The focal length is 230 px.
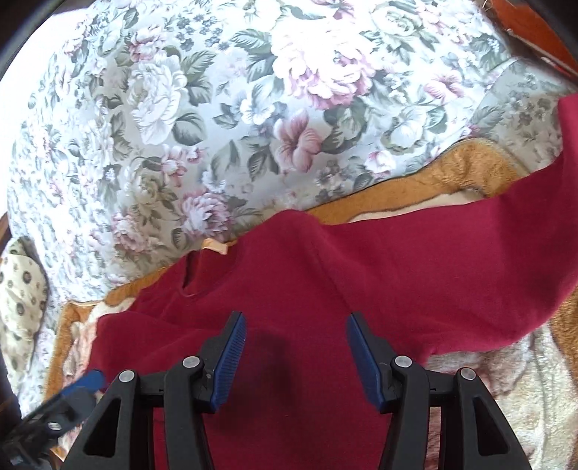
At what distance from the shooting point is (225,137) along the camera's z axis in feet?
0.762

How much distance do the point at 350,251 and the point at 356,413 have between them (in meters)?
0.121

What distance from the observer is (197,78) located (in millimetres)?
211

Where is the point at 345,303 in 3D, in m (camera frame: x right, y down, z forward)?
(0.038, 0.047, 0.149)

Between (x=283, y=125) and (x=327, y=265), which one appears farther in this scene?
(x=283, y=125)

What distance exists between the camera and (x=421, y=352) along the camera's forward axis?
96 millimetres

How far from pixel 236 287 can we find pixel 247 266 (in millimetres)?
30

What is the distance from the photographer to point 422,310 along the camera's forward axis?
12.1cm

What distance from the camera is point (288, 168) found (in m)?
0.241

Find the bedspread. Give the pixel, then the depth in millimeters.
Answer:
(224,117), 225 millimeters

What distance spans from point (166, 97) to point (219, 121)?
90 millimetres

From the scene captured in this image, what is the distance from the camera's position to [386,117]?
7.90 inches

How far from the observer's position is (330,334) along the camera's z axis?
13.7 cm

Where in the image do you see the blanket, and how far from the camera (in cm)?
[473,170], 16.6 cm

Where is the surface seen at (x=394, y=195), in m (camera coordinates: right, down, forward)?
(0.109, -0.043, 0.219)

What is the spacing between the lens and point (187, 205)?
0.881 ft

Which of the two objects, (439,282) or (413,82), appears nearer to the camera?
(439,282)

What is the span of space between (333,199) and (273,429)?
0.231m

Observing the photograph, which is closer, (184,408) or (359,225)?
(184,408)
